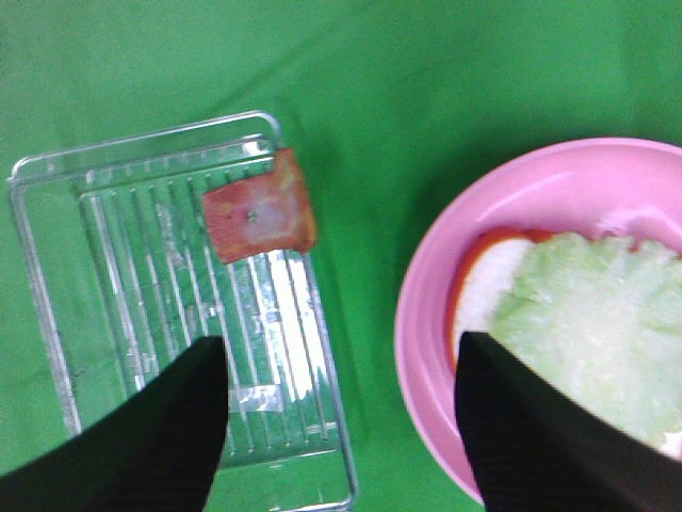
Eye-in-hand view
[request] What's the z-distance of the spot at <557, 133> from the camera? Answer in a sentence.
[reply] Relative to the camera, the spot at <557, 133> sits at a depth of 28.7cm.
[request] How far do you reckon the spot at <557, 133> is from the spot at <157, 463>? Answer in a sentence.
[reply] The 3D distance between the spot at <557, 133> and the spot at <157, 463> comes to 26.9cm.
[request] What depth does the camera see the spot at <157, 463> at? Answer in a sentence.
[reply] The image puts the spot at <157, 463> at a depth of 7.8cm.
